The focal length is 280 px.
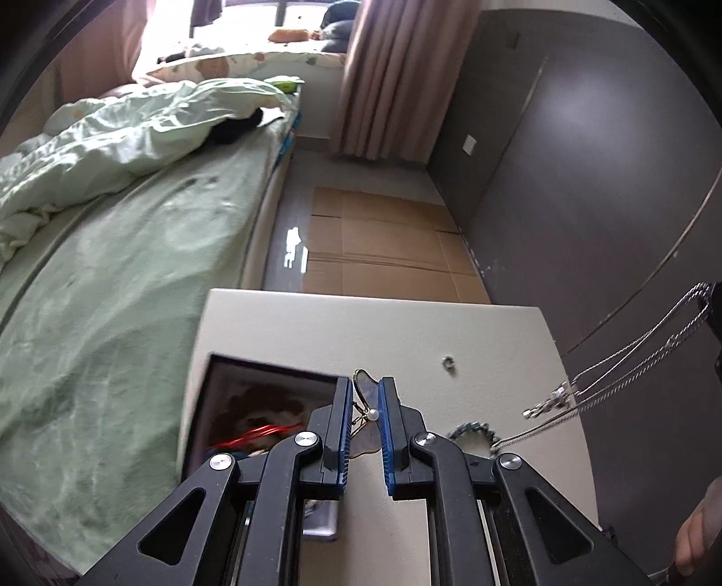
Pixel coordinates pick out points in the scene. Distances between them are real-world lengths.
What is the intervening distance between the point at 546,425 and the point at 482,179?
1.075 meters

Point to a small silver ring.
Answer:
(447, 362)

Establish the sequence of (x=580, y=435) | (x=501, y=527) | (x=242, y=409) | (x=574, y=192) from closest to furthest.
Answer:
1. (x=501, y=527)
2. (x=242, y=409)
3. (x=580, y=435)
4. (x=574, y=192)

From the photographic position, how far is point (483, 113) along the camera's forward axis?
0.922 m

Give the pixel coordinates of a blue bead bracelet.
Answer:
(471, 428)

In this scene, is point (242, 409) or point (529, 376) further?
point (529, 376)

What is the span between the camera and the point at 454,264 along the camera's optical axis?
1065 millimetres

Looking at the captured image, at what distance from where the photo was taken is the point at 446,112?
3.940ft

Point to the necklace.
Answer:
[632,360]

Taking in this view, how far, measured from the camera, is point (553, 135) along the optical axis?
58.6 centimetres

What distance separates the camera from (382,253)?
1.019 meters

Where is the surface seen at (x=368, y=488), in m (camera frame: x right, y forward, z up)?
(0.005, 0.194, -0.142)

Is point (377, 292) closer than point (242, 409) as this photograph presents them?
No

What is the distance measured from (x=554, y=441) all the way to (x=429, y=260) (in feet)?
2.902

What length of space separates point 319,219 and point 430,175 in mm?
853

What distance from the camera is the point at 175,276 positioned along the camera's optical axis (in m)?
0.273

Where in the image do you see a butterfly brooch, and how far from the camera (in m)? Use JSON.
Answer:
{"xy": [367, 408], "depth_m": 0.128}

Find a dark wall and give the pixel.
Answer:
(586, 180)

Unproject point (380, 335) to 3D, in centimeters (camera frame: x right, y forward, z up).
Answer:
(1.8, 28.3, -2.2)

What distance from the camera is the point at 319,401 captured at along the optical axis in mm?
208

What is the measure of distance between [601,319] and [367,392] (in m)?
0.696

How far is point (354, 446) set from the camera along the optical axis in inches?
4.85

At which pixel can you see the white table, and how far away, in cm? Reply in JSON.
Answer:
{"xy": [406, 328], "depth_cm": 29.4}
